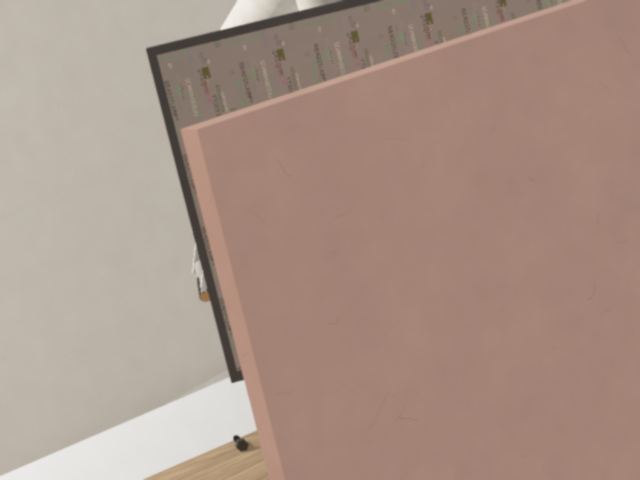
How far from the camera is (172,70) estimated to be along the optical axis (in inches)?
61.91

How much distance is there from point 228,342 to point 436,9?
397mm

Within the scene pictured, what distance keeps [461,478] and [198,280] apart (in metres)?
1.07

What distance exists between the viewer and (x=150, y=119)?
4.57m

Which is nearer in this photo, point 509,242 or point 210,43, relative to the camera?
point 509,242

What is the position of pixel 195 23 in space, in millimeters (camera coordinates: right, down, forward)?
(-366, -636, 4704)

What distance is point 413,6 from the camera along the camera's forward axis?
5.196 ft

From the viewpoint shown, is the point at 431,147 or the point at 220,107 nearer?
the point at 431,147

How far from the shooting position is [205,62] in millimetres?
1574

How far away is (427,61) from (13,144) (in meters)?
3.30

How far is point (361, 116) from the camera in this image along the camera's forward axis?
1.02 meters

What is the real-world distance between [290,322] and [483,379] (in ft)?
0.54

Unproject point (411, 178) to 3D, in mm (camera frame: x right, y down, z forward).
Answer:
(60, -40, 1046)

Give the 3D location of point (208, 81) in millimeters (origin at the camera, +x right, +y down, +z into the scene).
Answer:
(-110, -156, 1578)

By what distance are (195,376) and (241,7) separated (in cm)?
289.3

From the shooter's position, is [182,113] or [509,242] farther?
[182,113]

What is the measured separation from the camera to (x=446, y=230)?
106.5cm

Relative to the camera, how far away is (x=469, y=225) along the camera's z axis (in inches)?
42.37

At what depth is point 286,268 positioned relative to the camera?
99.6 centimetres

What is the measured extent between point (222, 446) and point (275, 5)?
0.51m

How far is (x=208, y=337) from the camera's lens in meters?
4.73
